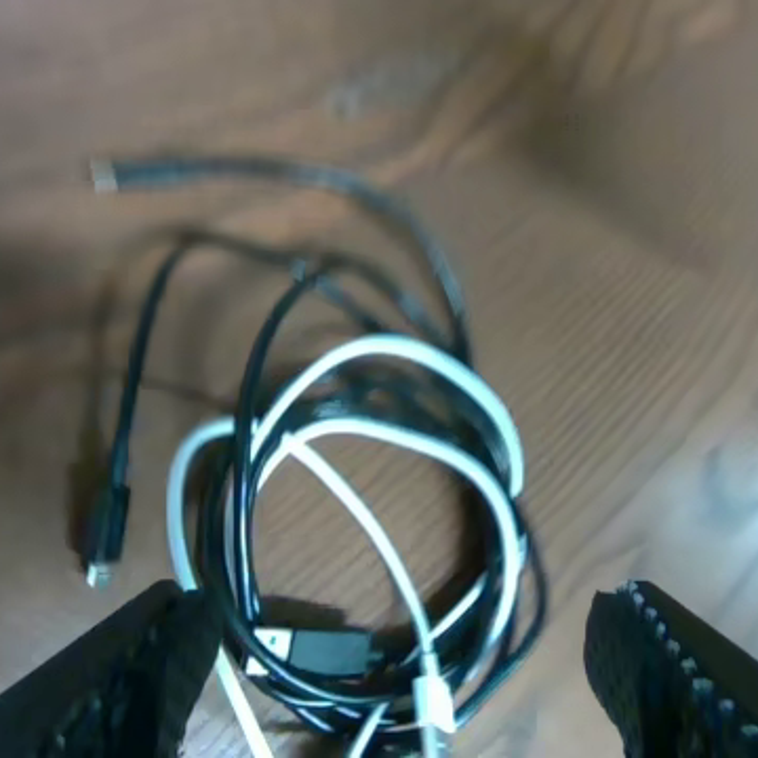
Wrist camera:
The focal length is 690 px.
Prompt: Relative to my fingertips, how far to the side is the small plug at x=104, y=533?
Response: left 0.082 m

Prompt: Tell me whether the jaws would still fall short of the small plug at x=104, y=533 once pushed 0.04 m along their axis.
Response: yes

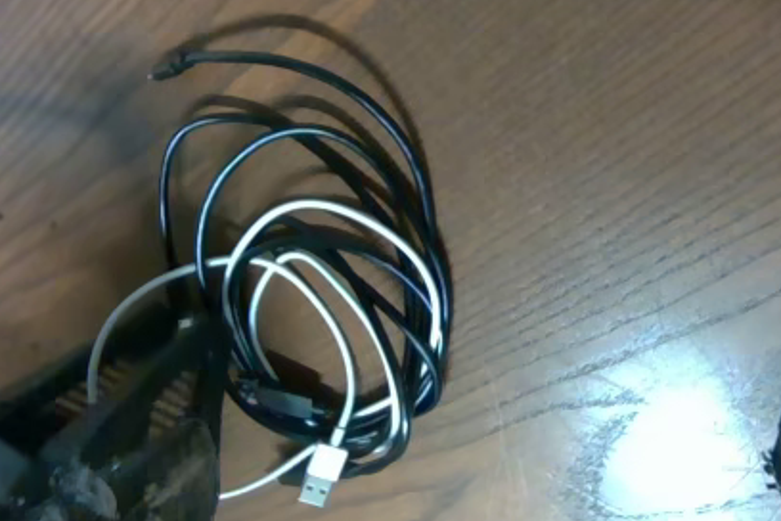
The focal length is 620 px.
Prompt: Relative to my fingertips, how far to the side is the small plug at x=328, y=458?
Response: left 0.070 m

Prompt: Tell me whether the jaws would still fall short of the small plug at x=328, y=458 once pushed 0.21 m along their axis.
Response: no

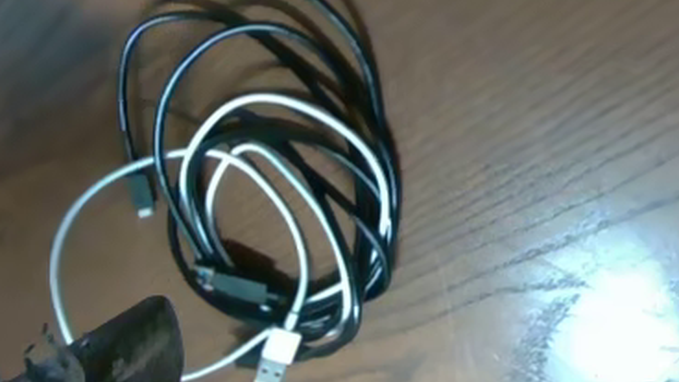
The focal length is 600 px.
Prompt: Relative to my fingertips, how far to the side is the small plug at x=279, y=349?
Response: left 0.074 m

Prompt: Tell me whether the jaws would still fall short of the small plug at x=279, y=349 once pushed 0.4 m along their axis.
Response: no

